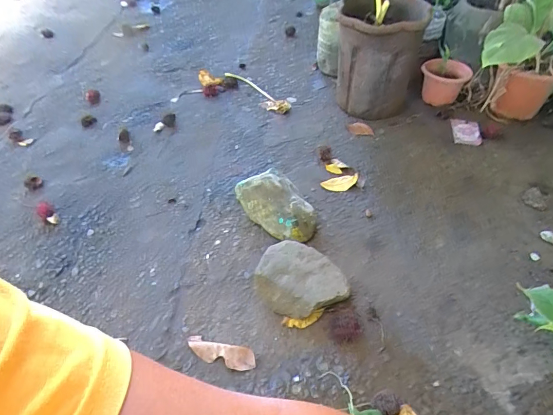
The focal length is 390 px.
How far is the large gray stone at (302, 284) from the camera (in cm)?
72.4
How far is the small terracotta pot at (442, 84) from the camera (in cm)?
115.3
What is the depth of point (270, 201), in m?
0.805
